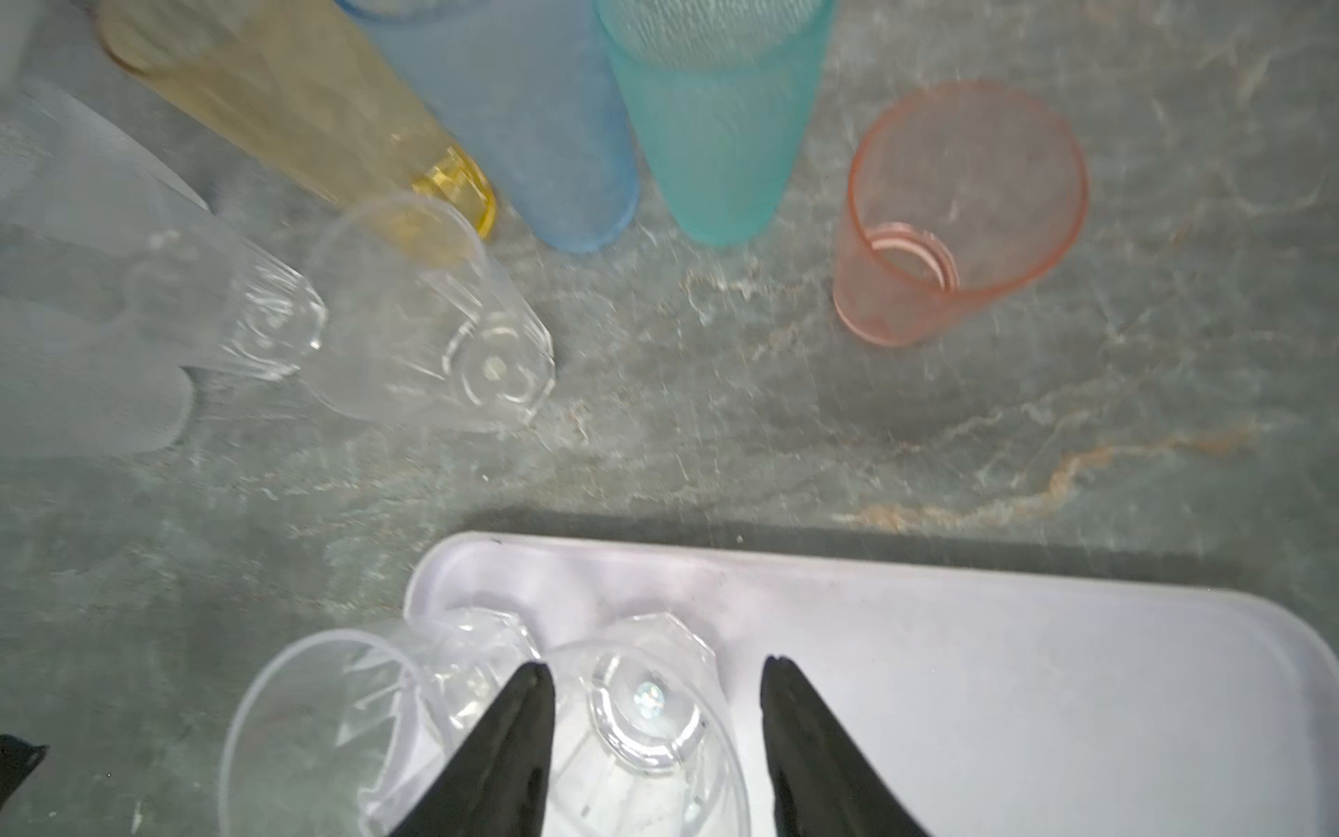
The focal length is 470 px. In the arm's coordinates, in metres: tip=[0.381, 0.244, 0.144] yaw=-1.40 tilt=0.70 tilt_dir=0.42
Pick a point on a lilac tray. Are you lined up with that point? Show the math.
Lilac tray: pixel (1015, 653)
Spot straight below the gripper: (706, 588)
Error right in the picture ≈ 0.129 m
Error up in the picture ≈ -0.021 m
Picture right, in the arm's axes = (cos(yaw), sin(yaw)) = (cos(-1.40), sin(-1.40)) = (0.170, -0.985)
Picture up, in the arm's axes = (-sin(yaw), cos(yaw)) = (0.985, 0.170)
Move = error right · picture right + error up · picture up = 0.129 · (0.170, -0.985) + (-0.021) · (0.985, 0.170) = (0.001, -0.131) m
Goal = tip + move = (0.381, 0.244) + (0.001, -0.131) = (0.382, 0.113) m
Length of the move = √(0.001² + (-0.131)²) = 0.131 m
Lined up (within 0.02 m)? 0.131 ≥ 0.02, so no
